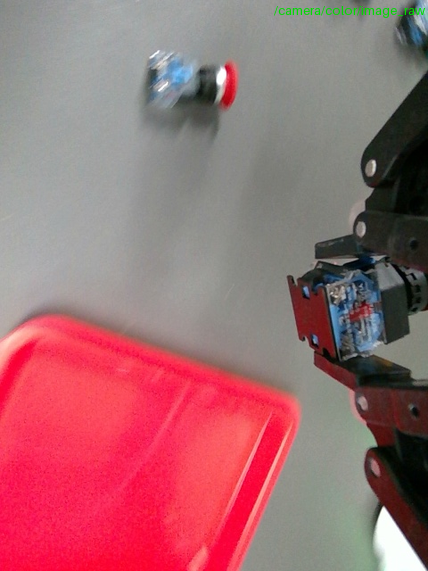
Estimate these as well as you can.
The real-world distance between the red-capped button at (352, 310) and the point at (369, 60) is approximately 434 mm.
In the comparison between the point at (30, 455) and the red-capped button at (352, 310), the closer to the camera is the red-capped button at (352, 310).
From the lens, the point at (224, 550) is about 417 mm away.
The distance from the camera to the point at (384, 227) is 101 mm.
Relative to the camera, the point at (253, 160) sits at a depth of 377 mm.
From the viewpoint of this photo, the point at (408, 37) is 446 mm away.
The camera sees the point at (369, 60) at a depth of 427 mm.
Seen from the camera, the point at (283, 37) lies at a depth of 374 mm.
